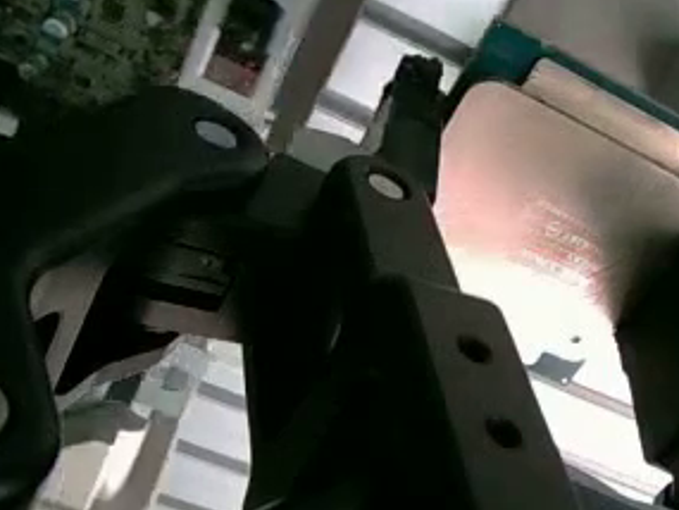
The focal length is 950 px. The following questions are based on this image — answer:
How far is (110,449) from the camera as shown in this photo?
24.2 centimetres

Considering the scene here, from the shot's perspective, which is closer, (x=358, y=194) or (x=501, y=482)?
(x=501, y=482)

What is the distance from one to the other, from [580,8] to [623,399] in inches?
7.49

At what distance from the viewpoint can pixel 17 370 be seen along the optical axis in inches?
2.88

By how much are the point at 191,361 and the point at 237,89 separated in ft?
0.274

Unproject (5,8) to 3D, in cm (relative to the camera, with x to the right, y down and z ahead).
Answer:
(-11.1, -8.3, 33.8)

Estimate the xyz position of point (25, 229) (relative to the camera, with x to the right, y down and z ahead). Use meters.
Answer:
(-0.027, -0.002, 0.086)

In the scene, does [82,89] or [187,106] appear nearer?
[187,106]

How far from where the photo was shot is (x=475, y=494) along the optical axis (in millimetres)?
69

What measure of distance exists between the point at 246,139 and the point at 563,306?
0.063m

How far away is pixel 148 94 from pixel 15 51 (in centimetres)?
25.8

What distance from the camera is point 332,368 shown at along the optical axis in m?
0.093

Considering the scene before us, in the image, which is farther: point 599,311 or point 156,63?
point 156,63

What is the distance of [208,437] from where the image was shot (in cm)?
46.7

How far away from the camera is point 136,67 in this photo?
346mm

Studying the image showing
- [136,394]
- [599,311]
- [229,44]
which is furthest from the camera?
[136,394]

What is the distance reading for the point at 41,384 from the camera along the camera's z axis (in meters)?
0.073

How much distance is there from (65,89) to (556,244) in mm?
253

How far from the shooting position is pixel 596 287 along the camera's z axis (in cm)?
14.6

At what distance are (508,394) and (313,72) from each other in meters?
0.271

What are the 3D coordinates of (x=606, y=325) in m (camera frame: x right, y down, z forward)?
(0.043, 0.011, 0.150)

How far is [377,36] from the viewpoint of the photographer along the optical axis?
1.146 feet

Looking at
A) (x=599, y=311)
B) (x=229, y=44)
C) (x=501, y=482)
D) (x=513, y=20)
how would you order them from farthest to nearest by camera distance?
(x=513, y=20) > (x=229, y=44) > (x=599, y=311) > (x=501, y=482)
